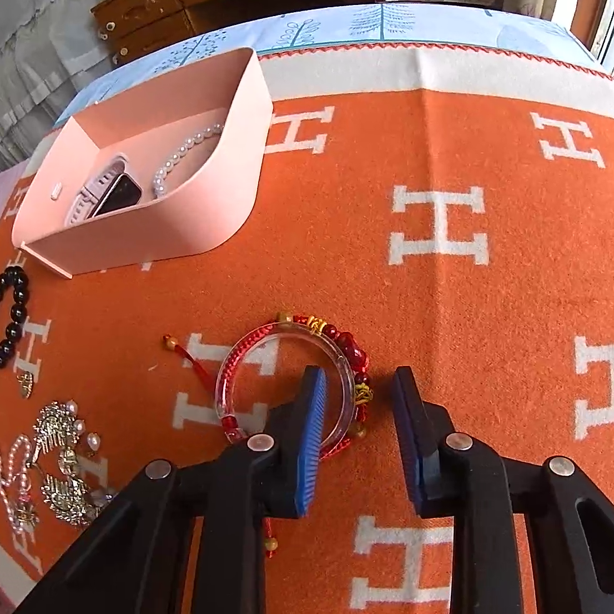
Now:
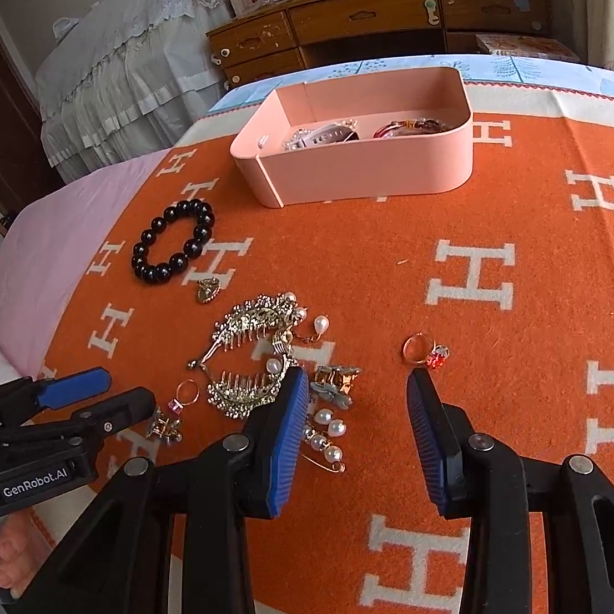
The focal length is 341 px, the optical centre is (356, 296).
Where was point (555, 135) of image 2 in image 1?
[399, 122]
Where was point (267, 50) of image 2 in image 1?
[152, 17]
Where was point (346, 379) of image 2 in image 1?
hidden
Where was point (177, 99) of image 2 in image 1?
[67, 83]
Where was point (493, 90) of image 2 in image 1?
[333, 58]
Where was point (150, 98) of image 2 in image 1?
[41, 86]
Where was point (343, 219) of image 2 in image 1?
[111, 299]
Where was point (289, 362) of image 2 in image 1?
[77, 480]
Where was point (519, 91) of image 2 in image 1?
[370, 55]
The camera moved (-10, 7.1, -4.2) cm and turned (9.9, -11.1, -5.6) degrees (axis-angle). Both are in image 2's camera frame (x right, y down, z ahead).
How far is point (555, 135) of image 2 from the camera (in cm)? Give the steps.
Match in image 1: (399, 122)
Lens distortion: too large to triangulate
Estimated depth ≈ 23.1 cm
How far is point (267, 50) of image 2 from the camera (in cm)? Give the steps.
Match in image 1: (152, 17)
Lens distortion: too large to triangulate
Estimated depth ≈ 96.3 cm
